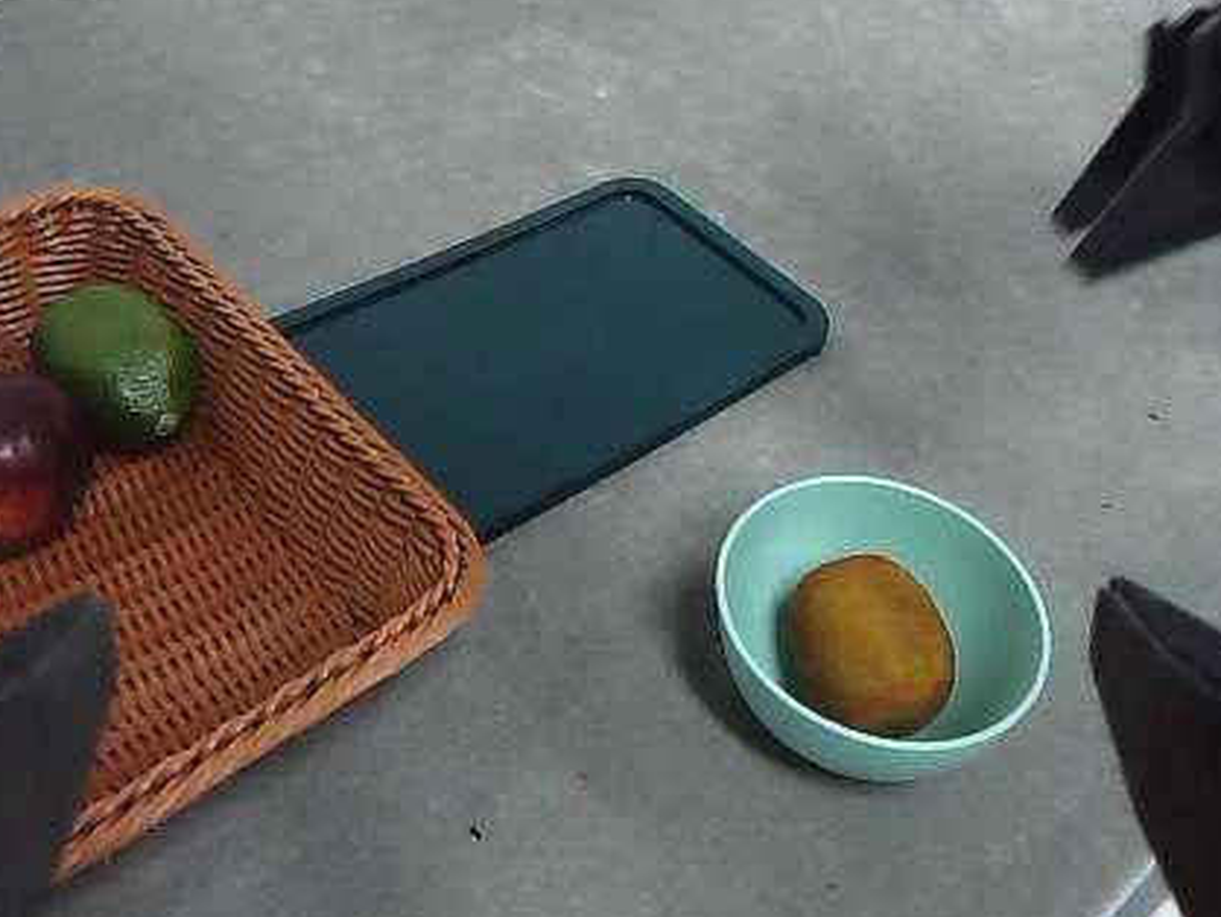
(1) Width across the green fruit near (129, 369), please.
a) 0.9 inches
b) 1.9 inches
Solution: b)
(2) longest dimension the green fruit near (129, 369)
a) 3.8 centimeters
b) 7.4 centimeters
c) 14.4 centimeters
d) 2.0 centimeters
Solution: b)
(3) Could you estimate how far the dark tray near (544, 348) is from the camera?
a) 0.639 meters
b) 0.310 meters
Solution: a)
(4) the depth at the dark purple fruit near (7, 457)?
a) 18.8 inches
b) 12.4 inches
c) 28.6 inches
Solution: a)
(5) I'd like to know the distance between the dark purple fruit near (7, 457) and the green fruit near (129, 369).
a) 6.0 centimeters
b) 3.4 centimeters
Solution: a)
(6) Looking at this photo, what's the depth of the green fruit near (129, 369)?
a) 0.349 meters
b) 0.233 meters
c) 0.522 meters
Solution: c)
